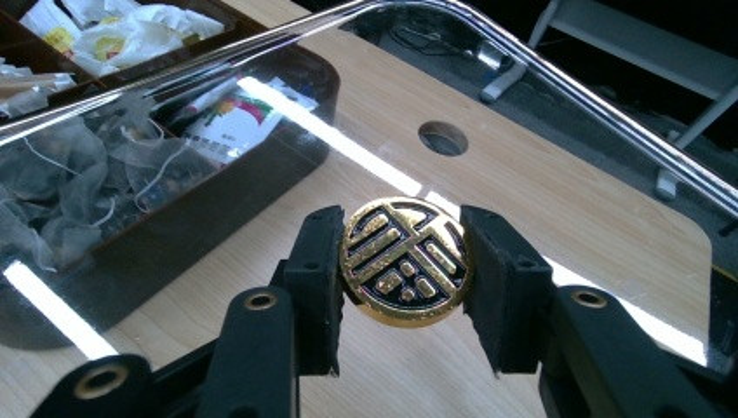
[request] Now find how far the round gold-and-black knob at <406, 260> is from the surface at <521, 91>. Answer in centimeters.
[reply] 181.0 cm
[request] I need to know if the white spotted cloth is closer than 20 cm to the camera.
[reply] white spotted cloth not found
